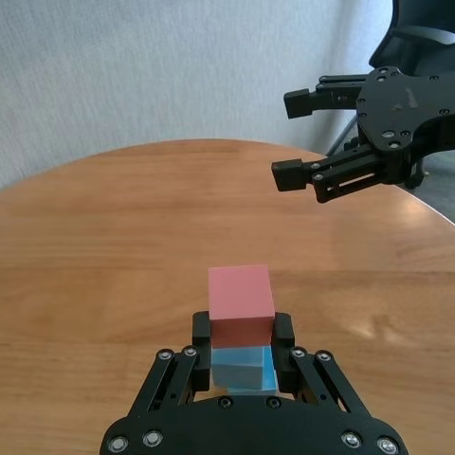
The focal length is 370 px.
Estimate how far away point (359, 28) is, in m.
1.544
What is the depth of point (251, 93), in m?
0.930
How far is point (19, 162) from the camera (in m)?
0.468
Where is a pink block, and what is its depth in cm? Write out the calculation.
Position in the image: (243, 313)
Endpoints: (240, 267), (243, 346)
Size in pixels = √((243 − 240)² + (346 − 267)²) = 79 px
Physical size ≈ 3.8 cm
Distance = focal length × physical size / size in pixels = 370 × 3.8 / 79 = 17.8 cm
